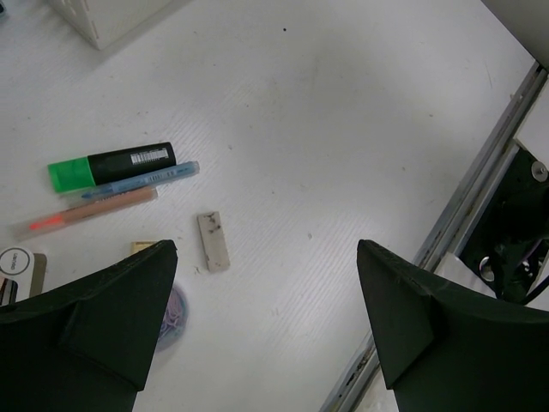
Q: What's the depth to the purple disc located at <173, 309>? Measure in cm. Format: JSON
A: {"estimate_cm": 26.7}
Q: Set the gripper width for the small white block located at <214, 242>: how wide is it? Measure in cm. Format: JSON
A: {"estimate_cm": 2.1}
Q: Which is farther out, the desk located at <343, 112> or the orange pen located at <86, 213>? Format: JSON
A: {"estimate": "desk"}
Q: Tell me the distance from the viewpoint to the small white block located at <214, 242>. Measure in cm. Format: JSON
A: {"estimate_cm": 31.6}
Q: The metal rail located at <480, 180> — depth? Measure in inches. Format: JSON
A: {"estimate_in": 17.2}
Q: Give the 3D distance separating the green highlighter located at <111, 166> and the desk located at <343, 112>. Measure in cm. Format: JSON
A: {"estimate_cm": 25.6}
